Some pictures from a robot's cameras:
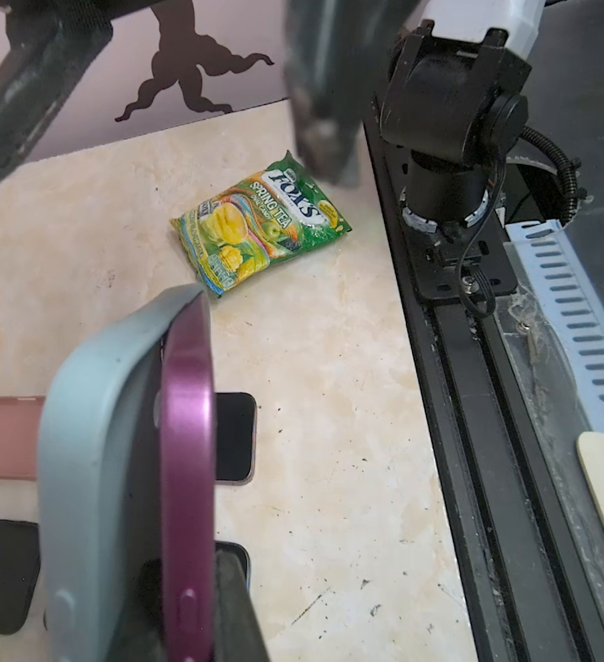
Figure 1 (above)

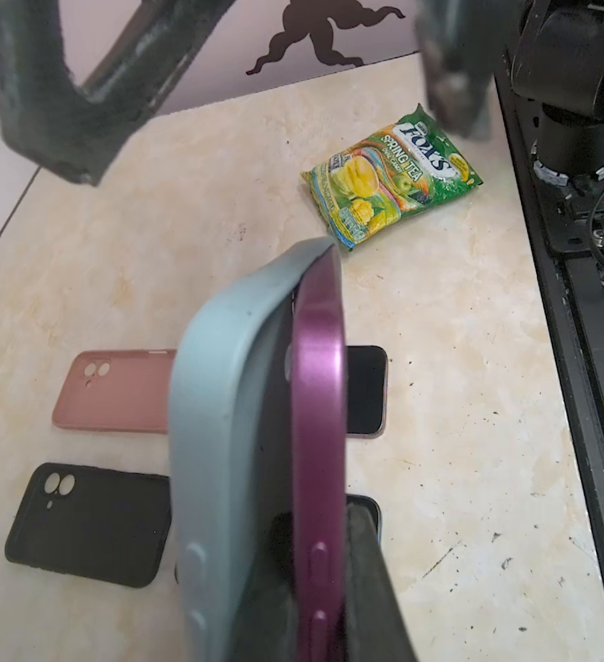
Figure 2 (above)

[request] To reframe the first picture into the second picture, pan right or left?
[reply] Left.
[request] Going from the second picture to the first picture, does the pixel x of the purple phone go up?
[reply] No.
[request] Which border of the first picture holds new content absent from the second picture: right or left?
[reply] Right.
